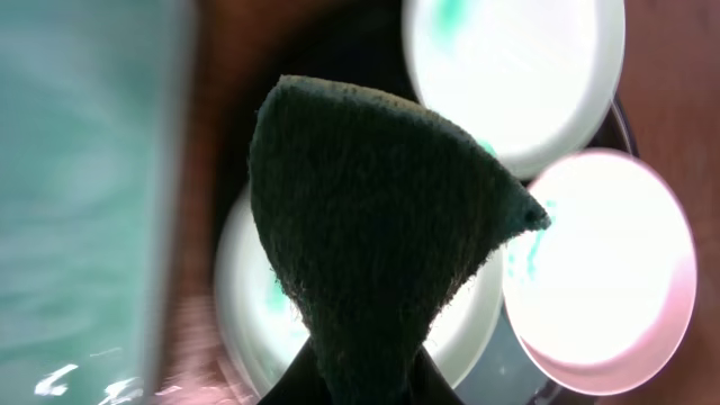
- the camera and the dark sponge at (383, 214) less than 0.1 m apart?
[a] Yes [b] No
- a
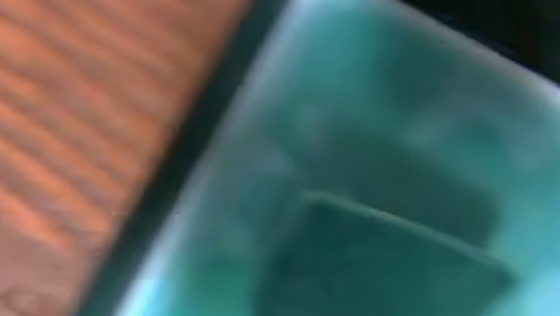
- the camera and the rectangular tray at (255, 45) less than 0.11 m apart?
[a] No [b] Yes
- a
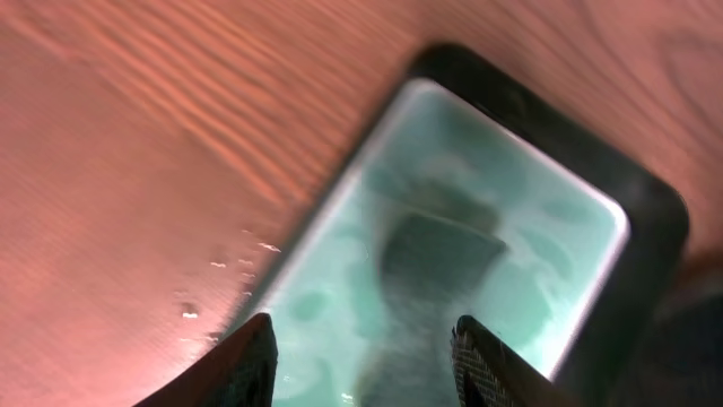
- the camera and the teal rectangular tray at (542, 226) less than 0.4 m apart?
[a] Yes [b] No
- a
